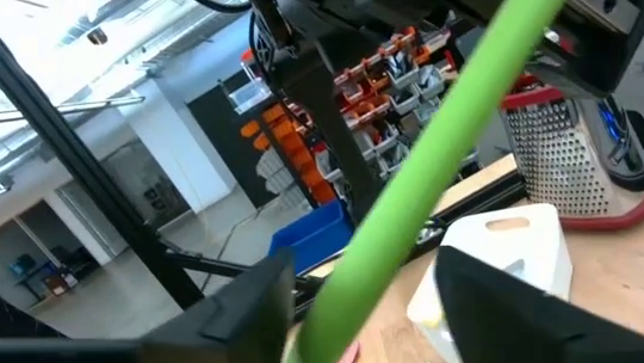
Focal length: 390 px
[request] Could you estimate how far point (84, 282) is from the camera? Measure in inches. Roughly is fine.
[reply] It's 210 in away.
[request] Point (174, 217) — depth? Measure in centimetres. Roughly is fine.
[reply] 519 cm from the camera.
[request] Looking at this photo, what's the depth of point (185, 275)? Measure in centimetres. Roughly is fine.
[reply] Point (185, 275) sits about 67 cm away.
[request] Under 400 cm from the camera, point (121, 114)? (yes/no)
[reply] No.
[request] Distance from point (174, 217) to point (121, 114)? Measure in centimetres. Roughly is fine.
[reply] That's roughly 148 cm.
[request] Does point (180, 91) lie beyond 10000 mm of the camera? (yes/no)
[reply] No.
